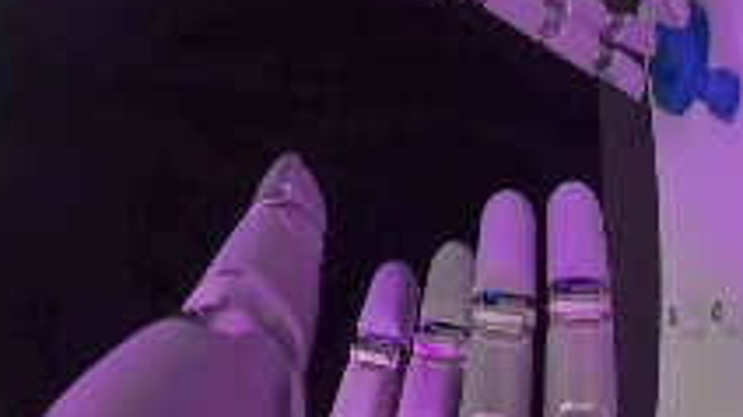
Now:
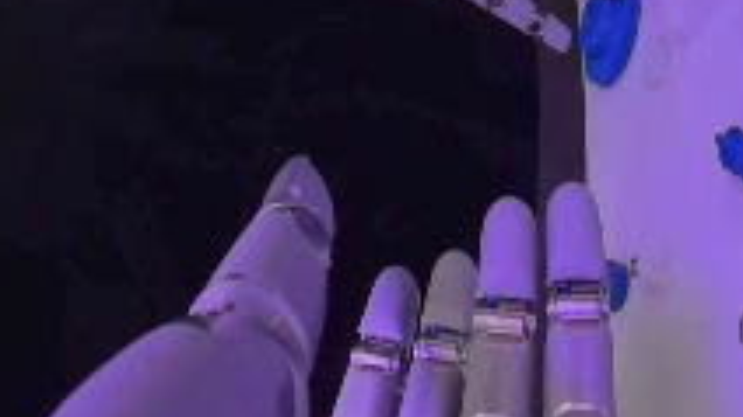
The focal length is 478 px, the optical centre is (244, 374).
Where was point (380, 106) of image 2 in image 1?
[434, 126]
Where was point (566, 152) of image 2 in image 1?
[634, 180]
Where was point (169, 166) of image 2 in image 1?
[224, 194]
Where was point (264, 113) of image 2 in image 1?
[317, 137]
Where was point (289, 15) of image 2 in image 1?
[337, 35]
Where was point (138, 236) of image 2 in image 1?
[194, 266]
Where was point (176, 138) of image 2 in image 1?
[229, 165]
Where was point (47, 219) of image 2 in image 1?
[100, 250]
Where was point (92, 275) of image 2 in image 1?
[149, 306]
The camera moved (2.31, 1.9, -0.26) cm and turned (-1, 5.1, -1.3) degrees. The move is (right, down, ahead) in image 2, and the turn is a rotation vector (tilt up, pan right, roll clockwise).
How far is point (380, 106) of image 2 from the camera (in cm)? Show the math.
Same point in image 1: (434, 126)
Lens distortion: too large to triangulate
Depth ≈ 58.0 cm
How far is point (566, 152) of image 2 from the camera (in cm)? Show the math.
Same point in image 1: (634, 180)
Lens distortion: too large to triangulate
Depth ≈ 28.1 cm
